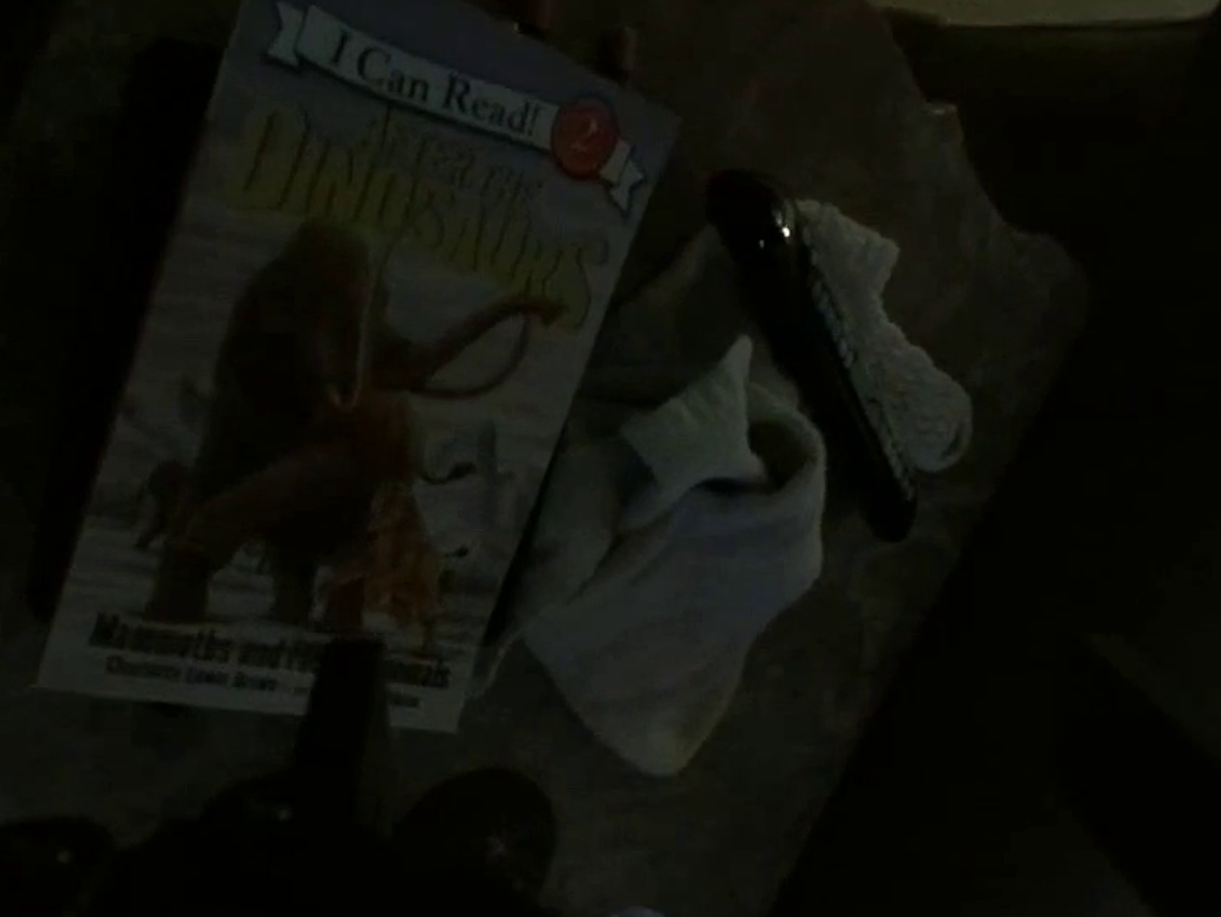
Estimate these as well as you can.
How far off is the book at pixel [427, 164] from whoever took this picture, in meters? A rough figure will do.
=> Approximately 0.37 m
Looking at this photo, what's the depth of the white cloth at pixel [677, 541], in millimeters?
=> Approximately 484 mm
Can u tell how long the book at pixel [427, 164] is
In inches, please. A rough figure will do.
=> Approximately 9 in
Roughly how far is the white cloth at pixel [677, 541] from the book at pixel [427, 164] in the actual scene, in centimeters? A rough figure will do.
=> Approximately 19 cm
